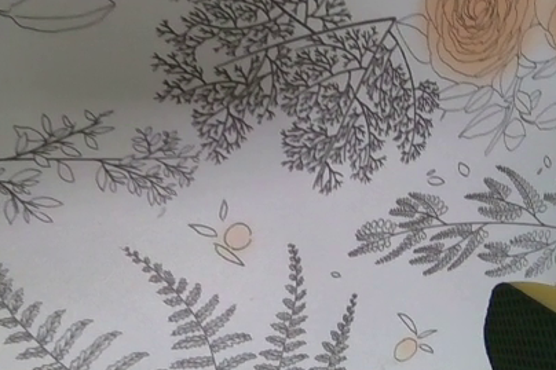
approach-axis distance from the fingertips to the paper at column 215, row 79 - 45 mm
